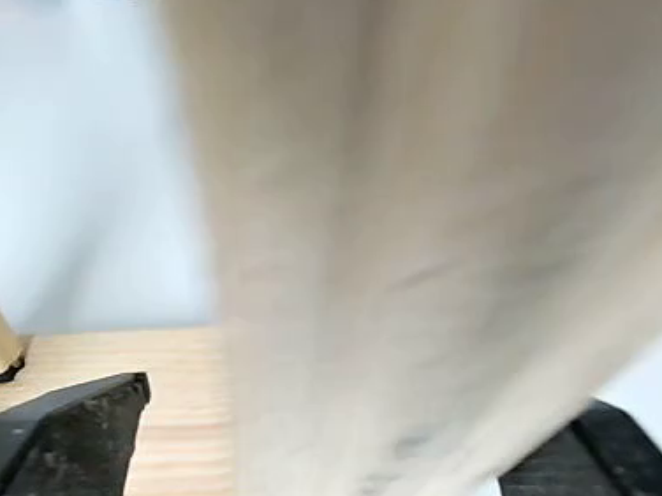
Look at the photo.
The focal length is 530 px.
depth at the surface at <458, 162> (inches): 2
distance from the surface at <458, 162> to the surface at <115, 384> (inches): 3
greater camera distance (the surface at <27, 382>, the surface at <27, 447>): surface at <27, 382>
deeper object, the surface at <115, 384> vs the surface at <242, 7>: surface at <115, 384>
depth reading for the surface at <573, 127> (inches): 2
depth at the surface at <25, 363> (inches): 9
